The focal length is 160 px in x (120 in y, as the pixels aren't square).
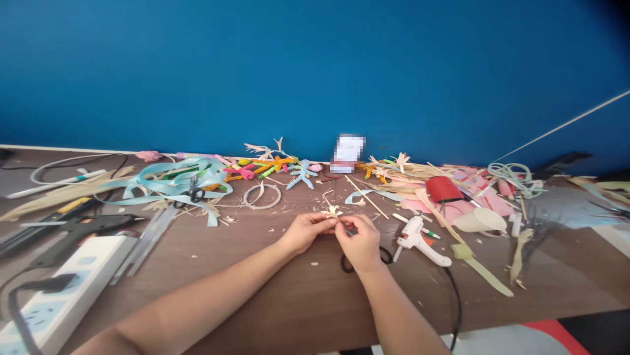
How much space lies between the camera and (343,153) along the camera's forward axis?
433 mm

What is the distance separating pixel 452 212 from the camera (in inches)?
17.80

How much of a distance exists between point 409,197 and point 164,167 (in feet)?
2.165

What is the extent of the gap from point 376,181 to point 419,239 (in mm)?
226

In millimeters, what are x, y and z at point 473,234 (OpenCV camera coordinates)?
(391, 205, 412)

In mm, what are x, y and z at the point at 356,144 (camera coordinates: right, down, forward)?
(92, -111, 432)

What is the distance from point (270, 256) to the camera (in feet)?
0.853

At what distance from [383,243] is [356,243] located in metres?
0.139

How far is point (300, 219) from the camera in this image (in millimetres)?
304

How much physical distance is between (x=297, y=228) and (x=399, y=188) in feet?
1.094

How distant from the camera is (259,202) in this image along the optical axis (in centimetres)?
38.3

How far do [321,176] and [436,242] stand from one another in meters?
0.360

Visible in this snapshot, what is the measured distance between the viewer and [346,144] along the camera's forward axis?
0.430 metres

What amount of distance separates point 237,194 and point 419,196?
0.493m

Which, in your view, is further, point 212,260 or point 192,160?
point 192,160

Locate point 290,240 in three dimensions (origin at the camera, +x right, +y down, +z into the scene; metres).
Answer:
(-0.056, 0.148, 0.274)

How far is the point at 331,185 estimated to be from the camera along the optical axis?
459 millimetres

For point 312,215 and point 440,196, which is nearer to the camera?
point 312,215

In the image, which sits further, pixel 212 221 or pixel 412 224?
pixel 412 224

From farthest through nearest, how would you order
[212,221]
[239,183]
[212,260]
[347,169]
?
[347,169]
[239,183]
[212,221]
[212,260]

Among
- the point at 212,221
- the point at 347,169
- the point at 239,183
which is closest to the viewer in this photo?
the point at 212,221

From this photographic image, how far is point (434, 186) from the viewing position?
452 mm

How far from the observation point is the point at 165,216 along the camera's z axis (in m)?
0.328
